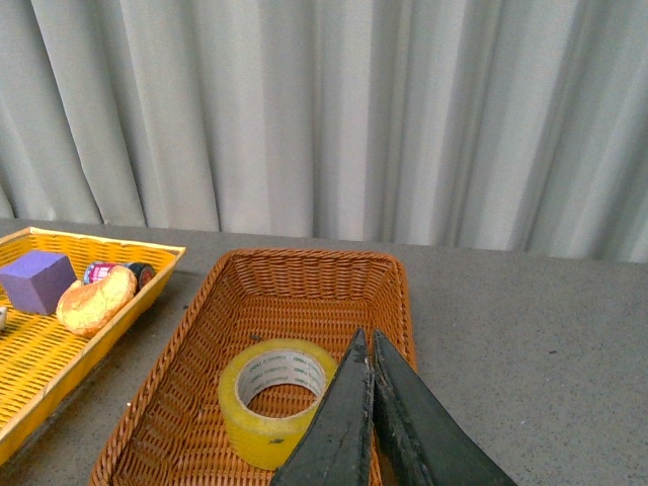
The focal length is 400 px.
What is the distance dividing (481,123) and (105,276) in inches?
23.01

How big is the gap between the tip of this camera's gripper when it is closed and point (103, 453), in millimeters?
290

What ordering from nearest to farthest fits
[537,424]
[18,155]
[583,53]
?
1. [537,424]
2. [583,53]
3. [18,155]

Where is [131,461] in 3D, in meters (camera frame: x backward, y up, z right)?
(-0.307, -0.164, -0.148)

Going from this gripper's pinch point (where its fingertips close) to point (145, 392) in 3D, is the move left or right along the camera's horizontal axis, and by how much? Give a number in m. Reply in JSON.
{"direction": "left", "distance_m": 0.164}

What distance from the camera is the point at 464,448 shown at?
6.3cm

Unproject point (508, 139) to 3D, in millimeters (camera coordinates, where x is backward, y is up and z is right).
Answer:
(-617, 167, 284)

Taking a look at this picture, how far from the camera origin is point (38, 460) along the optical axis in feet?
1.20

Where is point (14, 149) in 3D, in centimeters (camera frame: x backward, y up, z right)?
(-70.9, 17.5, -55.0)

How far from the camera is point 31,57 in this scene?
604 mm

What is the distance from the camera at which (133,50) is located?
1.868ft

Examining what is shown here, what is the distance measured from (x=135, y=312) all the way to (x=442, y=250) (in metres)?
0.50

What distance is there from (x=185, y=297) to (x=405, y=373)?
1.792 ft

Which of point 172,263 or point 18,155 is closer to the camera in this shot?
point 172,263

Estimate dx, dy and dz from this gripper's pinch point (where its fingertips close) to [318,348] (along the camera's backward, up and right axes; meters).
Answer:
(-0.298, -0.077, -0.014)

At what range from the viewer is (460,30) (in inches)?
21.20

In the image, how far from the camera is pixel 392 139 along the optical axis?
0.66 meters

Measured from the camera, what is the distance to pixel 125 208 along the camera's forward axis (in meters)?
0.74

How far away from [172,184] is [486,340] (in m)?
0.55

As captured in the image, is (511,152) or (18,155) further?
(18,155)

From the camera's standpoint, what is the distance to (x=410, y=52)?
58.8 cm

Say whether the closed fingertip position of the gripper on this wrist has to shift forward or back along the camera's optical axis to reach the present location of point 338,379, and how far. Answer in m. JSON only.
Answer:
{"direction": "back", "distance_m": 0.022}

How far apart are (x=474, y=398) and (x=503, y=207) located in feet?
1.18

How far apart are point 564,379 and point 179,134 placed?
2.051 ft

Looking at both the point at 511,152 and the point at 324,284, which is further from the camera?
the point at 511,152

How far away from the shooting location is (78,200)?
74.0 cm

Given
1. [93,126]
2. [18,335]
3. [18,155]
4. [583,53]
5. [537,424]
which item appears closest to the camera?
[537,424]
